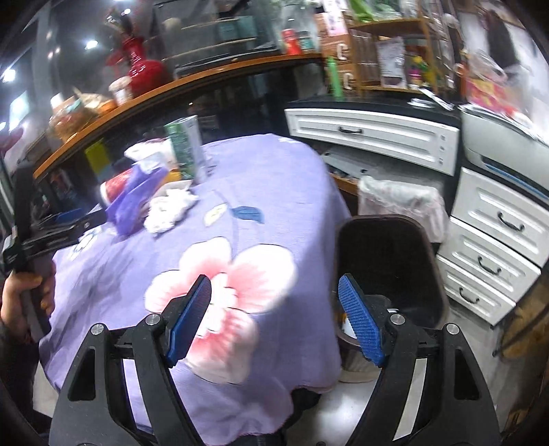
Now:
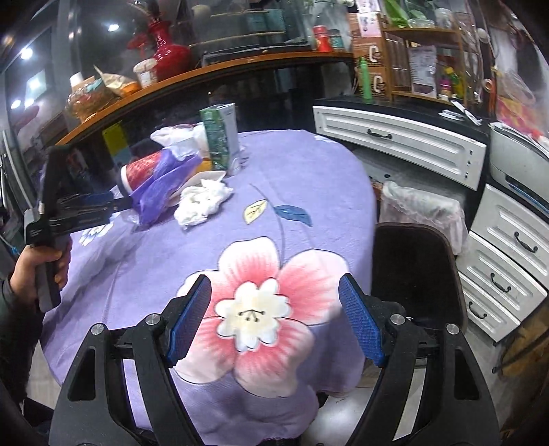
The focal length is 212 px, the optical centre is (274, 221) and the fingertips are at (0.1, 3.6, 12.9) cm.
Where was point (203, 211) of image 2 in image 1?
[170, 219]
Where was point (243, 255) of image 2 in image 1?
[200, 254]
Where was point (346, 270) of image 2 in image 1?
[290, 261]
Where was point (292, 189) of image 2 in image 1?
[250, 190]
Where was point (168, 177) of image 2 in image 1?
[138, 190]
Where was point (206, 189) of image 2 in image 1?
[171, 198]
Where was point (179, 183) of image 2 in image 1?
[149, 194]
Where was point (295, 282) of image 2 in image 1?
[242, 275]
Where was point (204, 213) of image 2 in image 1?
[171, 220]
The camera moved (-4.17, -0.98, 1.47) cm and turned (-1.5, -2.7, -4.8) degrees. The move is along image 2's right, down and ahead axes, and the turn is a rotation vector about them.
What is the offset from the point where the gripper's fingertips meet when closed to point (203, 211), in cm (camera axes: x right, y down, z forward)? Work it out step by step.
In image 1: (170, 219)
Lens distortion: too large to triangulate
Estimated depth ≈ 27.1 cm
Right of the camera ≈ -9.4 cm
Down from the camera ≈ -1.3 cm
From the fingertips = (right, down, depth) - fingertips = (-9.4, -1.3, 27.1) - (0.1, 3.6, 12.9) = (-9.5, -4.9, 14.2) cm
Would the fingertips close on that exact spot? no
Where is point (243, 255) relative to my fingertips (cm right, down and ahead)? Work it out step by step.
In image 1: (200, 254)
Lens distortion: too large to triangulate
Estimated depth ≈ 21.3 cm
Right of the camera = (x - centre x) * depth / focal length = (243 - 274) * 21.3 / 212 = -3.1 cm
Down from the camera = (y - centre y) * depth / focal length = (255 - 221) * 21.3 / 212 = 3.4 cm
From the fingertips = (right, down, depth) - fingertips = (-3.1, 3.4, 21.3) - (0.1, 3.6, 12.9) = (-3.2, -0.2, 8.4) cm
Would the fingertips close on that exact spot? no
